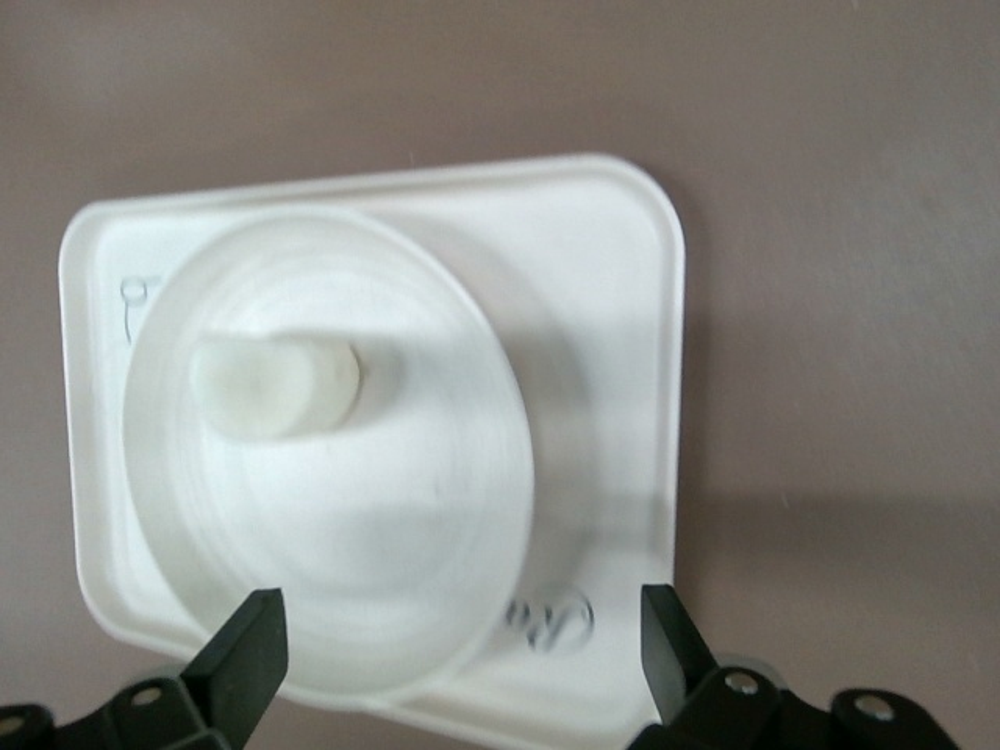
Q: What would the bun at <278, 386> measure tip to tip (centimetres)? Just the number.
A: 6.3
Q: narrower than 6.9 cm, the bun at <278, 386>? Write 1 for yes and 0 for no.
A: 1
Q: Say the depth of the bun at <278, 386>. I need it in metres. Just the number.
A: 0.223
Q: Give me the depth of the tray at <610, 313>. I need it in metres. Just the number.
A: 0.210
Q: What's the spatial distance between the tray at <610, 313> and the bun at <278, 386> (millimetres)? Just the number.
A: 124
